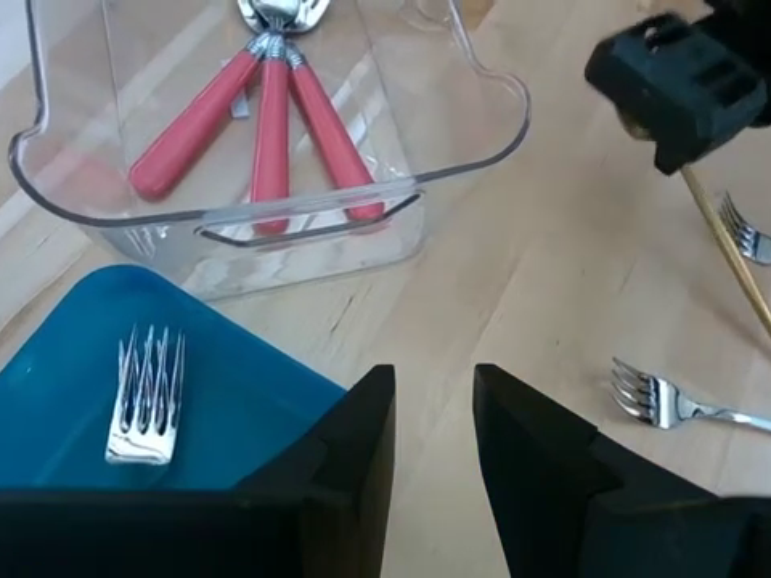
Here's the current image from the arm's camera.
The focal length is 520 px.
In the gripper's frame, the blue tray @ 42,418 sits relative to its pointing line, up or down, at two inches down.
Seen from the wrist camera, the blue tray @ 42,418 is offset from the fingertips by six inches left.
The blue tray @ 42,418 lies at roughly eight inches from the camera.
